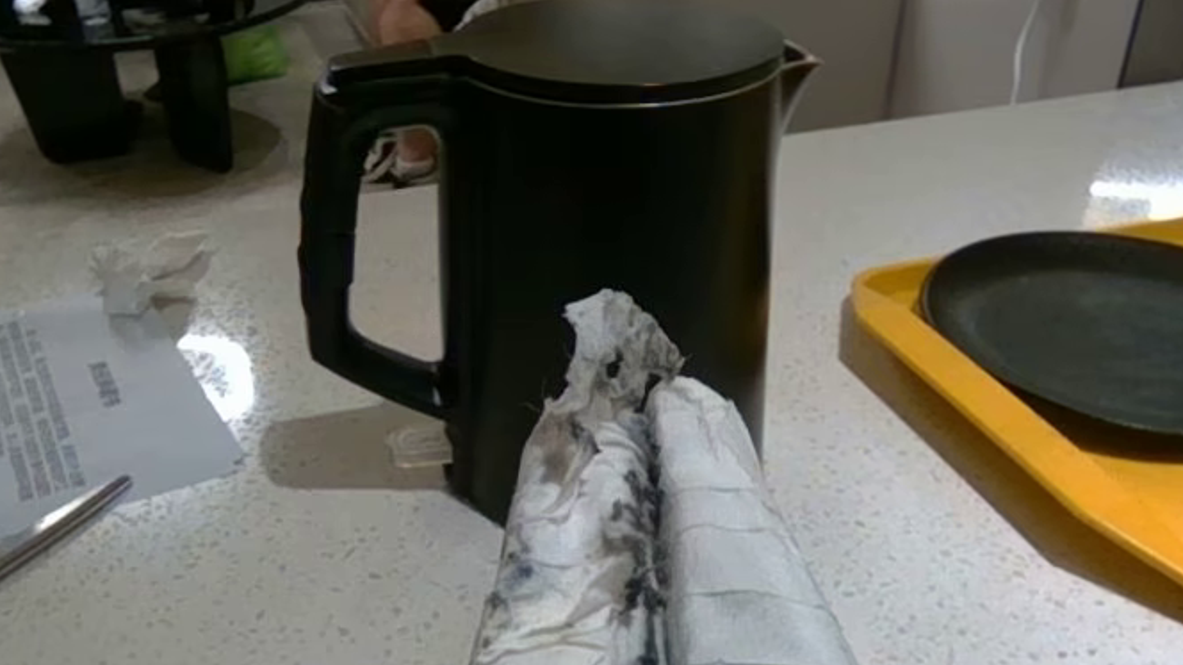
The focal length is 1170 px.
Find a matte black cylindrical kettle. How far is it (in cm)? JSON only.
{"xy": [608, 104], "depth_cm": 37.6}
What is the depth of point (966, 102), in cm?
212.5
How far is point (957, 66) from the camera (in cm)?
213.4
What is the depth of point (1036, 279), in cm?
62.6
